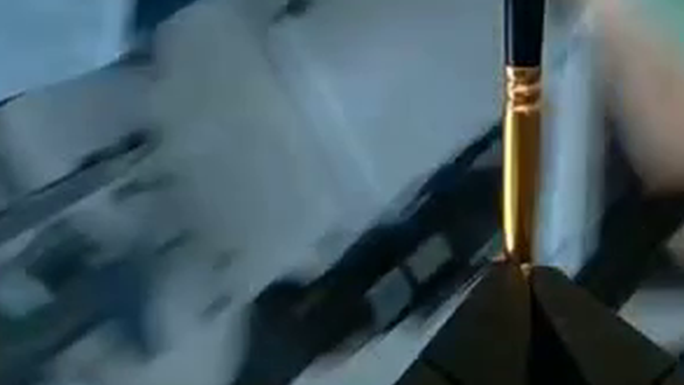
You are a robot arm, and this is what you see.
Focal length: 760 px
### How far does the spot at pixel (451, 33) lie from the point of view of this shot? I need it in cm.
Approximately 158.0 cm

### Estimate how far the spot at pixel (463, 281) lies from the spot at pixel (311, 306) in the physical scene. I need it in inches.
Approximately 4.9 in

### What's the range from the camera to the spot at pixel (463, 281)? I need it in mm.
Approximately 595 mm

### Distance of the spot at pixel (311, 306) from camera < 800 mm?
Yes

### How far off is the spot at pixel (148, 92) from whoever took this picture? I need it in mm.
Approximately 2630 mm

